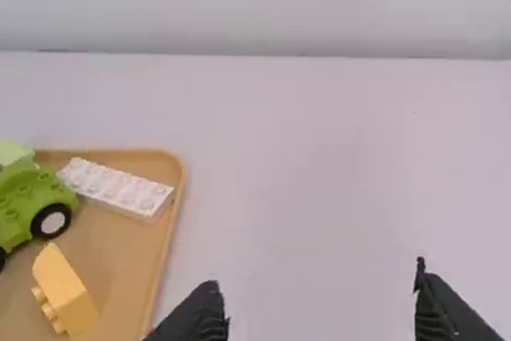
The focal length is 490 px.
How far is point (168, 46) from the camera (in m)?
0.579
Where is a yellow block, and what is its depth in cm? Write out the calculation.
Position in the image: (65, 291)
Endpoints: (38, 255), (84, 333)
Size in pixels = sqrt((84 - 38)^2 + (333 - 255)^2) = 91 px
Physical size: about 5.5 cm
Distance = focal length * physical size / size in pixels = 490 * 5.5 / 91 = 29.6 cm
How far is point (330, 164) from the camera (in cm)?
41.7
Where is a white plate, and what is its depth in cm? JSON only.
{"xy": [118, 187], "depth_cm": 37.7}
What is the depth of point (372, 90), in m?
0.503
